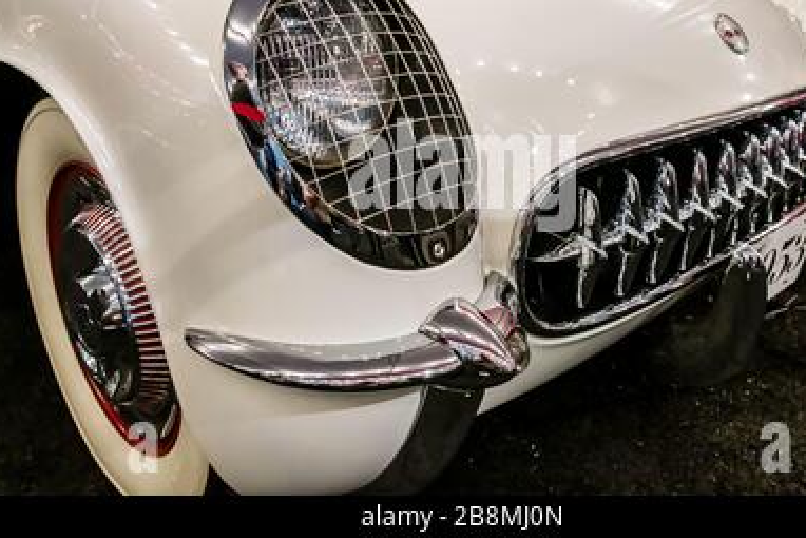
the whitewall tire at [72, 353] distance from lens - 2.2 m
closer to camera (the license plate at [788, 250] vs the front bumper at [503, 351]) - The front bumper
